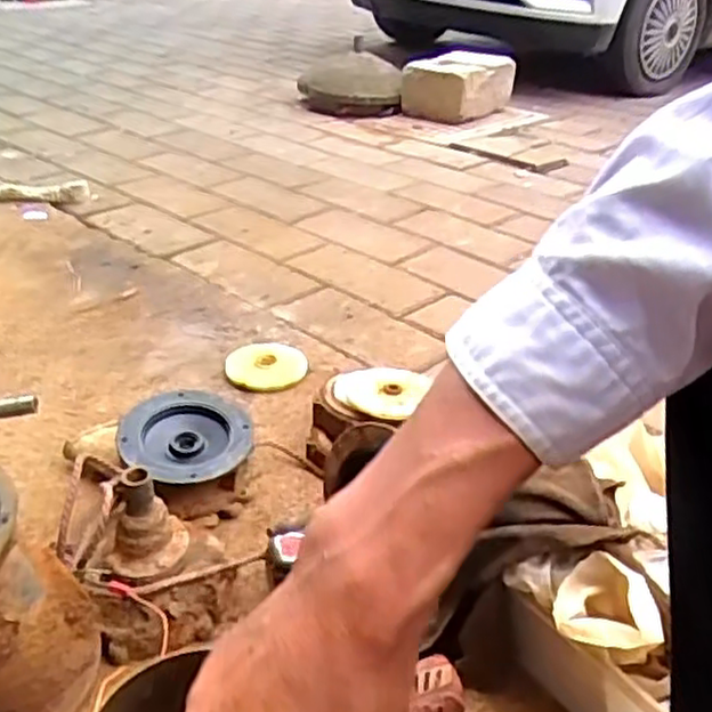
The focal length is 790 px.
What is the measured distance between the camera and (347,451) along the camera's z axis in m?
0.85

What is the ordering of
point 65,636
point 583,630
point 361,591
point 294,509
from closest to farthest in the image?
1. point 361,591
2. point 583,630
3. point 65,636
4. point 294,509

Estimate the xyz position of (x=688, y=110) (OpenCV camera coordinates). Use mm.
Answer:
(124, -92, 287)

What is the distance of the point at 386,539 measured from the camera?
27.5 centimetres

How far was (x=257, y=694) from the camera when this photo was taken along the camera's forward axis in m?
0.28

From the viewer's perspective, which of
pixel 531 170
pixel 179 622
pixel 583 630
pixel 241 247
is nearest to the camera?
pixel 583 630

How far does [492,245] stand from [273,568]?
3.717 ft

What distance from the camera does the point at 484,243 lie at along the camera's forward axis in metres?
1.75

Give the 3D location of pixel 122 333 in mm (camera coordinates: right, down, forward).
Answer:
(-383, -37, 1311)

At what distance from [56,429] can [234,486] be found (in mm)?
295

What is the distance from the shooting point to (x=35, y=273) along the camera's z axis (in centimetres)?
155.5

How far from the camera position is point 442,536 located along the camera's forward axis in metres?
0.27

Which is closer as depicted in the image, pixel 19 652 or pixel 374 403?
pixel 19 652

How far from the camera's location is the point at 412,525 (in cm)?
27.3

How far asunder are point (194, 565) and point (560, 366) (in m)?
0.59

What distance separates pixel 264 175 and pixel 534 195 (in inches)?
32.20

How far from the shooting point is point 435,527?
0.894 ft

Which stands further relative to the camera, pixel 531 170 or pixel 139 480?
pixel 531 170

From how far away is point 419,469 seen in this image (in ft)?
0.92

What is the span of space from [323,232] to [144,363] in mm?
732

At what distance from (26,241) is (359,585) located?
65.50 inches

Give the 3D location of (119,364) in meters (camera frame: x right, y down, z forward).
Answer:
(-0.357, 0.012, 1.208)

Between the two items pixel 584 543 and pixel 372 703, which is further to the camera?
pixel 584 543
